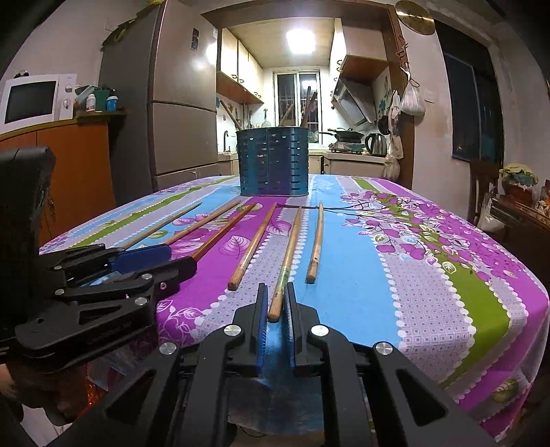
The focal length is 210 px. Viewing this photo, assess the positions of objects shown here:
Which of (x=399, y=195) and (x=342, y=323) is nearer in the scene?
(x=342, y=323)

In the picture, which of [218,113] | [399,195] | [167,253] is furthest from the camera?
[218,113]

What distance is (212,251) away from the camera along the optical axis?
0.20 meters

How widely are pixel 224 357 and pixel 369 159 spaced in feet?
5.58

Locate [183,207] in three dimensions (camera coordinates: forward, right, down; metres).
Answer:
(0.383, -0.176, -0.052)

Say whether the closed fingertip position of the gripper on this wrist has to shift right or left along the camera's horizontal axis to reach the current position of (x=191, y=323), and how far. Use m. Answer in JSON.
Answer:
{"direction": "left", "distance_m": 0.049}

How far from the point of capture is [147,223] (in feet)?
0.98

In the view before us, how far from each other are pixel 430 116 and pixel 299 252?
1.55 m

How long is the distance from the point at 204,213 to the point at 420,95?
59.60 inches

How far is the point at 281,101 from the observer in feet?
10.18

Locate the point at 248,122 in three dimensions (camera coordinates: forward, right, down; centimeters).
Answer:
(318.7, -43.4, -187.5)

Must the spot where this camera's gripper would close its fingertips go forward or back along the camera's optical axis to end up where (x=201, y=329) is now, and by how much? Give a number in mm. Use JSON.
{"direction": "back", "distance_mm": 22}

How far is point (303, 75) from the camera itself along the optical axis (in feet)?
9.34

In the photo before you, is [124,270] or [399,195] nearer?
[124,270]

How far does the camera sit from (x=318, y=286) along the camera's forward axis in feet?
0.47

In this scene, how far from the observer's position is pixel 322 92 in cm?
289.4

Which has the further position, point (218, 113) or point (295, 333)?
point (218, 113)

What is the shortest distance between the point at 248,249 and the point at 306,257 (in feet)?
0.18

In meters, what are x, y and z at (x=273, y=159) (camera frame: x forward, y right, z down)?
(0.399, -0.002, -0.148)

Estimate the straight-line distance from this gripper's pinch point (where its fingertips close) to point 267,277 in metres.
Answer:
0.03

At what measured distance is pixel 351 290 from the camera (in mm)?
137

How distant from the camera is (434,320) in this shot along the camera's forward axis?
95mm

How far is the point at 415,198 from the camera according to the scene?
1.301 ft

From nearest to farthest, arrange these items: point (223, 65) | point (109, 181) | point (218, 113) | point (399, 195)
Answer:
point (399, 195), point (109, 181), point (223, 65), point (218, 113)

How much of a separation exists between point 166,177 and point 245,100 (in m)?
2.62

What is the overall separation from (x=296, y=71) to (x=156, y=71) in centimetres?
309.1

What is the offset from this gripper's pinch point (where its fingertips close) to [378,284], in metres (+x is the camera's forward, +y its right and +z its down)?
(0.010, 0.076, 0.000)
